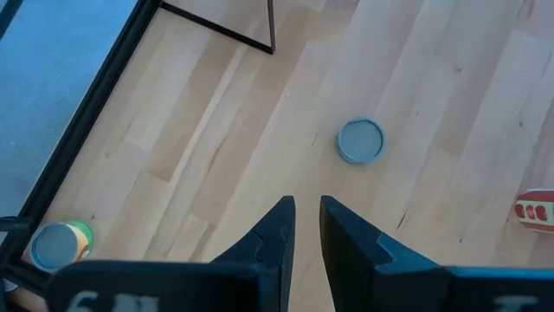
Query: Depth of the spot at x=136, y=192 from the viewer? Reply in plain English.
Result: The spot at x=136, y=192 appears at a camera distance of 41.4 centimeters.
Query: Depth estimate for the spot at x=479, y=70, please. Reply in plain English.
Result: The depth at the spot at x=479, y=70 is 42.9 centimeters.
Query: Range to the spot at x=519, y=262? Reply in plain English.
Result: The spot at x=519, y=262 lies at roughly 39.7 centimeters from the camera.
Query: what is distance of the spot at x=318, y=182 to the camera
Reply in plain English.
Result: The distance between the lens and the spot at x=318, y=182 is 41.3 centimeters.
